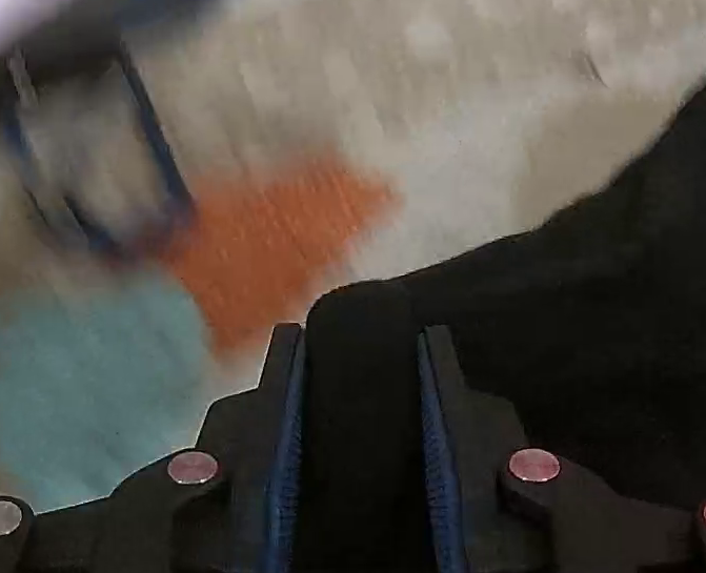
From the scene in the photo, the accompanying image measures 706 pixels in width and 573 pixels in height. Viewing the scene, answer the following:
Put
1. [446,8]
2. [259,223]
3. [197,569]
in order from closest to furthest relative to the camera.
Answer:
[197,569] < [259,223] < [446,8]

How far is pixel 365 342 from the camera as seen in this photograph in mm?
116

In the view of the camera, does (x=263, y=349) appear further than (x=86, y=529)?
Yes

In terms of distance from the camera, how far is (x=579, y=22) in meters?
0.201

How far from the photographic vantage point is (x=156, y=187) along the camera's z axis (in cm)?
19.8

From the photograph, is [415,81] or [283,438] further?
[415,81]

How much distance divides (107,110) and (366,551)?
18.1cm

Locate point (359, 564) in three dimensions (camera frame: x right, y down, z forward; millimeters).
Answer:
(1, 46, 99)

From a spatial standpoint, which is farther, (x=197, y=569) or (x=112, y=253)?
(x=112, y=253)

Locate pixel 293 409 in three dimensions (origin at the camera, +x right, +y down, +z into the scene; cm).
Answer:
(-0.9, 1.9, 9.6)

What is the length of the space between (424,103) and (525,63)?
3.7 cm

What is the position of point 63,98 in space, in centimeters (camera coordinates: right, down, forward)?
(-11.2, -6.9, 22.3)

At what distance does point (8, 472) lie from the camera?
166 millimetres

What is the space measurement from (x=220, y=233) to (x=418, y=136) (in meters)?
0.067

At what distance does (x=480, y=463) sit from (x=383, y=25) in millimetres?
178

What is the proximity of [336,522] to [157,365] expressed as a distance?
9.1 centimetres

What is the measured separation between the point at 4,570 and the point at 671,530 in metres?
0.076

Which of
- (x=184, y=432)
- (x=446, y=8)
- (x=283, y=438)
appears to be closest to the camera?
(x=283, y=438)

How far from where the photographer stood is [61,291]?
0.187 metres

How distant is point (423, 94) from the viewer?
0.200 metres

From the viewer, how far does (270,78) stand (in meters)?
0.213

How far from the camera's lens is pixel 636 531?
6.8cm

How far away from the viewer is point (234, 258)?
0.184 meters
